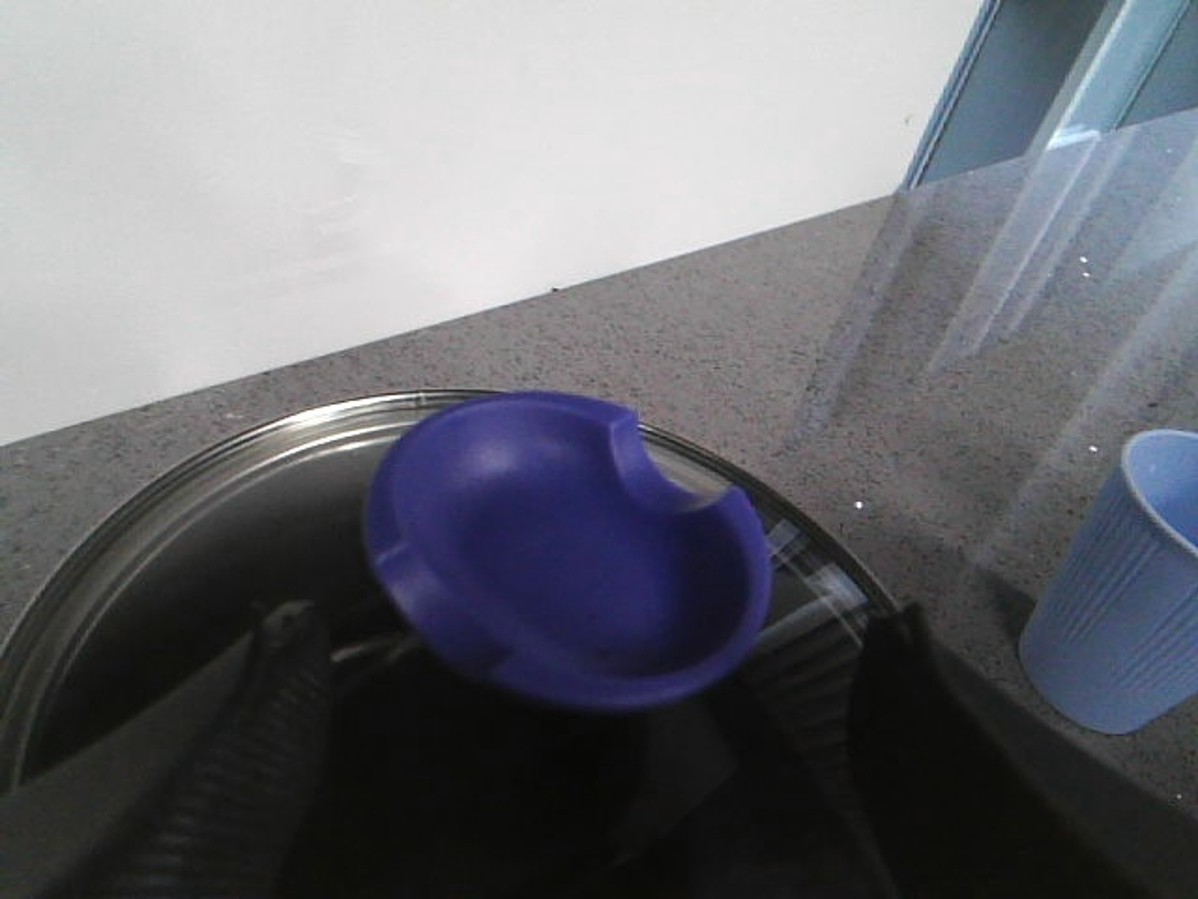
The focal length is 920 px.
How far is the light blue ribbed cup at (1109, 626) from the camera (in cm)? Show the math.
Physical size ≈ 10.3 cm
Opposite edges: (1109, 478), (1109, 733)
Size in pixels = 733 − 478 = 255 px
Distance = focal length × physical size / size in pixels = 920 × 10.3 / 255 = 37.2 cm
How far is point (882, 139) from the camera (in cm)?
67.1
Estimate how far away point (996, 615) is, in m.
0.404
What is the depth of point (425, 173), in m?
0.409
